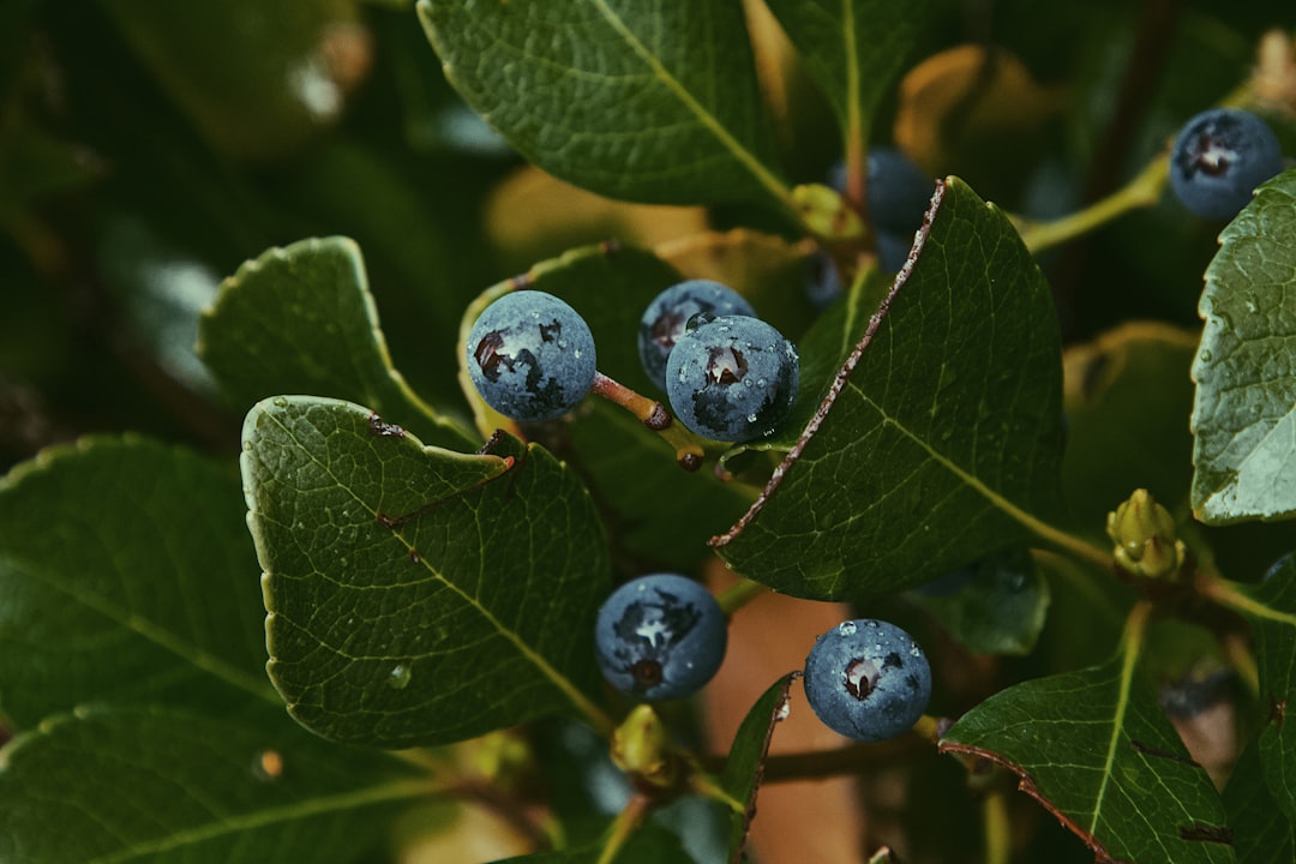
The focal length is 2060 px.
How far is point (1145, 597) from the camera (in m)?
0.164
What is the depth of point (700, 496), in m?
0.185
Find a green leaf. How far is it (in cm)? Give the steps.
Pixel: (923, 426)
Opposite edges: (819, 598), (1027, 256)
Span in pixels = sqrt((1027 - 819)^2 + (598 - 256)^2) = 400 px
Actual span: about 3.0 cm
Depth = focal length * actual span / span in pixels = 2060 * 3.0 / 400 = 15.4 cm
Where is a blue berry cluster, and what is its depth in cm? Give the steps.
Pixel: (673, 353)
Opposite edges: (466, 347), (797, 369)
Span in pixels = sqrt((797 - 466)^2 + (369 - 347)^2) = 332 px
Actual span: about 2.4 cm
Depth = focal length * actual span / span in pixels = 2060 * 2.4 / 332 = 14.9 cm
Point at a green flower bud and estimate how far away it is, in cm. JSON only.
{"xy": [1146, 538], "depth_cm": 16.0}
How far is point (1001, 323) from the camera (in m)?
0.153
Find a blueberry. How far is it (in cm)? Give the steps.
Pixel: (660, 636)
Opposite edges: (595, 652), (725, 622)
Span in pixels = sqrt((725 - 595)^2 + (652 - 622)^2) = 133 px
Actual span: about 1.1 cm
Depth = focal length * actual span / span in pixels = 2060 * 1.1 / 133 = 17.0 cm
